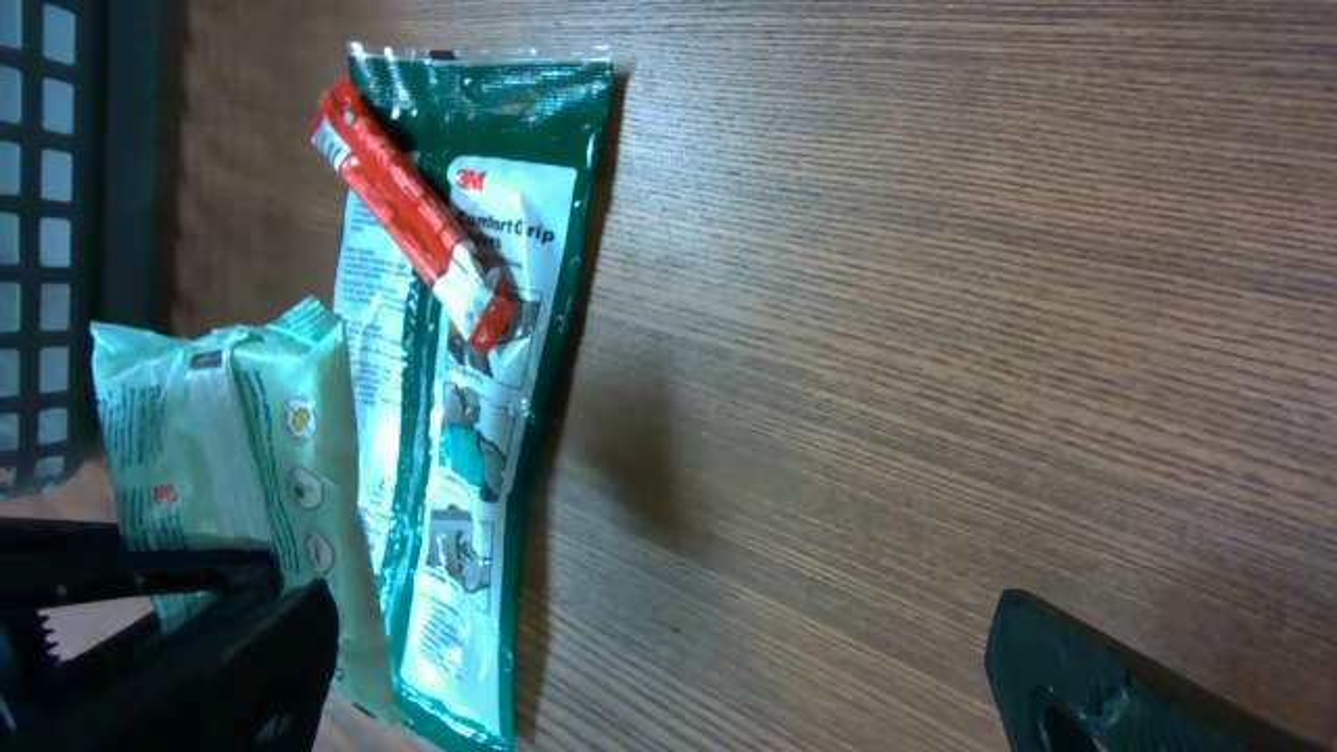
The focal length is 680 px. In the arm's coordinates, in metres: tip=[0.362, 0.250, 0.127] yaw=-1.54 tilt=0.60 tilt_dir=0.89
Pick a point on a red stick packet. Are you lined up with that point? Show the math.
Red stick packet: pixel (408, 209)
Where the gripper would land if lowered vertically: (861, 465)
Gap right in the image ~ -0.175 m
Gap up in the image ~ 0.091 m
Image right, in the arm's axes = (cos(yaw), sin(yaw)) = (cos(-1.54), sin(-1.54)) = (0.031, -1.000)
Image up, in the arm's axes = (-sin(yaw), cos(yaw)) = (1.000, 0.031)
Move = gap right * image right + gap up * image up = -0.175 * (0.031, -1.000) + 0.091 * (1.000, 0.031) = (0.086, 0.178) m
New position = tip + move = (0.362, 0.250) + (0.086, 0.178) = (0.448, 0.428) m
Length of the move = sqrt(0.086**2 + 0.178**2) = 0.198 m
Lined up (within 0.02 m)? 0.198 >= 0.02, so no
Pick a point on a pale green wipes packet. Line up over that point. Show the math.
Pale green wipes packet: pixel (220, 441)
Where the gripper would land if lowered vertically: (861, 465)
Gap right in the image ~ -0.150 m
Gap up in the image ~ 0.012 m
Image right, in the arm's axes = (cos(yaw), sin(yaw)) = (cos(-1.54), sin(-1.54)) = (0.031, -1.000)
Image up, in the arm's axes = (-sin(yaw), cos(yaw)) = (1.000, 0.031)
Move = gap right * image right + gap up * image up = -0.150 * (0.031, -1.000) + 0.012 * (1.000, 0.031) = (0.007, 0.150) m
New position = tip + move = (0.362, 0.250) + (0.007, 0.150) = (0.369, 0.400) m
Length of the move = sqrt(0.007**2 + 0.150**2) = 0.150 m
Already lined up (within 0.02 m)? 0.150 >= 0.02, so no
